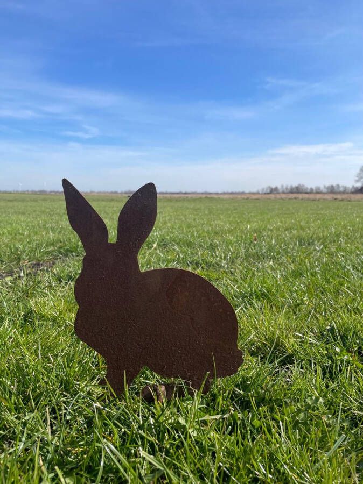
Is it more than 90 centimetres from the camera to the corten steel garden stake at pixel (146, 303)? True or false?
false
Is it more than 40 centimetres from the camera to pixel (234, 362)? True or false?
true
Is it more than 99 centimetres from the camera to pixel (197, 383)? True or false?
false
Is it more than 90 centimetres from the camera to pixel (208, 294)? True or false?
false
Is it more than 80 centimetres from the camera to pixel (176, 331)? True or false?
false
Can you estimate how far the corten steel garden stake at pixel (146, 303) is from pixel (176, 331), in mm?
58
